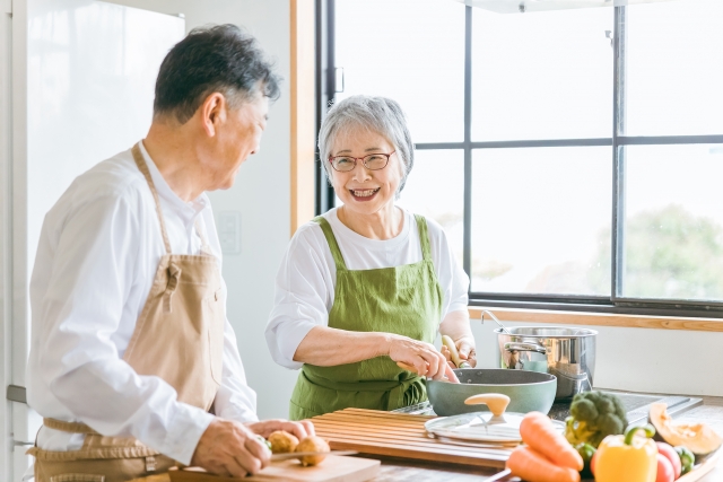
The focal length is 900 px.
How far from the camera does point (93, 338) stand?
4.11ft

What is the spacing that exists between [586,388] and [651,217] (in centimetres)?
106

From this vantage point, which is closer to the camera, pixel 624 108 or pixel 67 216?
pixel 67 216

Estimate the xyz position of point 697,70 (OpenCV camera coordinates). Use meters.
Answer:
(1.05, -0.53, 2.81)

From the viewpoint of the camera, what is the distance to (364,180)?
2221 millimetres

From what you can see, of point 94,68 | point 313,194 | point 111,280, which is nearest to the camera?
point 111,280

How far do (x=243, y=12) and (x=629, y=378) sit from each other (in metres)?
1.94

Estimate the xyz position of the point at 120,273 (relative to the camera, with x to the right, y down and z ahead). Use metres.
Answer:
(-0.35, 0.05, 1.33)

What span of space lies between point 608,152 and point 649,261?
383mm

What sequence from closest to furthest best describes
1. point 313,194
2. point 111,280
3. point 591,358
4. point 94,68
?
point 111,280 < point 591,358 < point 94,68 < point 313,194

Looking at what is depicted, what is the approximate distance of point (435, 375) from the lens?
1836 mm

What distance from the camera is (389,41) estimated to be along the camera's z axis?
3.39 m

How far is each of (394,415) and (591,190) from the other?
4.85 ft

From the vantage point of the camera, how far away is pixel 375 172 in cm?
224

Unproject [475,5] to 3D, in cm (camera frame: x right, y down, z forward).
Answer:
(26, -53, 203)

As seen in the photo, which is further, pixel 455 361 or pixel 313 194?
pixel 313 194

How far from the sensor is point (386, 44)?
3395 millimetres

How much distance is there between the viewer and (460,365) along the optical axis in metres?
2.12

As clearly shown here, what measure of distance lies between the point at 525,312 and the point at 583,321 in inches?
7.6

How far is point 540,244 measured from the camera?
10.2 feet

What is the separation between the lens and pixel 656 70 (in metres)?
2.87

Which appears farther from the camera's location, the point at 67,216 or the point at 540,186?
the point at 540,186

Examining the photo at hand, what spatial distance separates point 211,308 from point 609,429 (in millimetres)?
675
